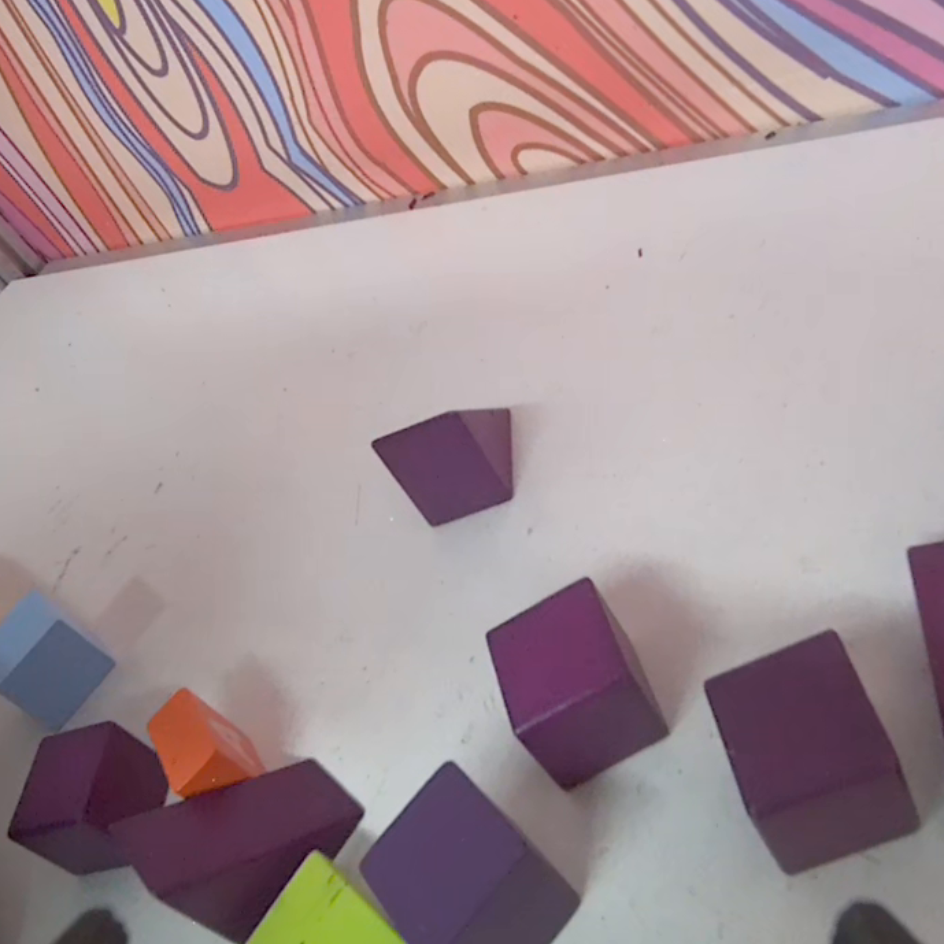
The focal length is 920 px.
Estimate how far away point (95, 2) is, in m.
0.508
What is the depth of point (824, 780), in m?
0.173
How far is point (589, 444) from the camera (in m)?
0.301
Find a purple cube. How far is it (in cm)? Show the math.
Position in the image: (815, 765)
Endpoints: (738, 783), (882, 726)
Apparent size = √((882 − 738)² + (783 − 726)²) = 155 px
Real size ≈ 2.9 cm
Depth = focal length × real size ÷ apparent size = 920 × 2.9 ÷ 155 = 17.2 cm
